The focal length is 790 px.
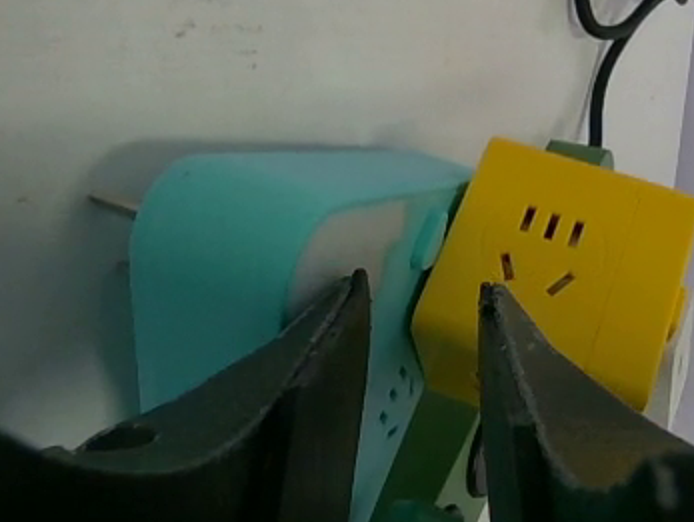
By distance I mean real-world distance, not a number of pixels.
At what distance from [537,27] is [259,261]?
0.236 m

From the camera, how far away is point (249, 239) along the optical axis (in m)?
0.137

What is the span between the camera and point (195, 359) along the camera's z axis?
5.98 inches

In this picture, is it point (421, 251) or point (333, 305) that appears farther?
point (421, 251)

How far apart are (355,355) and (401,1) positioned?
139mm

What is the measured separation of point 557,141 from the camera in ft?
1.205

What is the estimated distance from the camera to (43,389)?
0.521ft

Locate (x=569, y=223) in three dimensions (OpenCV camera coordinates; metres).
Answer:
(0.054, -0.009, 0.184)

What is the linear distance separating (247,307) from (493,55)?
0.193 m

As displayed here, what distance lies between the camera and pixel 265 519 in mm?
74

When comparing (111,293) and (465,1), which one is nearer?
(111,293)

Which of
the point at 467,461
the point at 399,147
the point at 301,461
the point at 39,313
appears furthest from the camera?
the point at 467,461

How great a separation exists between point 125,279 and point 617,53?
0.319 meters

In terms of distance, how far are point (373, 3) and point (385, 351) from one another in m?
0.101

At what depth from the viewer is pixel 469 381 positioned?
0.670 ft

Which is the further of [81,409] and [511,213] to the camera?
[511,213]

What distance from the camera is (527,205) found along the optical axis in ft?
0.623

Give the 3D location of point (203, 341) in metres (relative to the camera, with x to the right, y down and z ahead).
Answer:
(-0.026, 0.014, 0.148)

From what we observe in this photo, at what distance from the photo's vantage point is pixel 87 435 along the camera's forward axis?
171 millimetres

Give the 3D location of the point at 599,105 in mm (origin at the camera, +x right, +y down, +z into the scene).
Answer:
(133, -82, 396)

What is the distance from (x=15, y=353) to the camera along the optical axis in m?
0.152

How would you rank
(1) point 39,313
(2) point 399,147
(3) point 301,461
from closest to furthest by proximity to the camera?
(3) point 301,461, (1) point 39,313, (2) point 399,147

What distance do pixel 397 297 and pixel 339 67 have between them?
0.230 ft
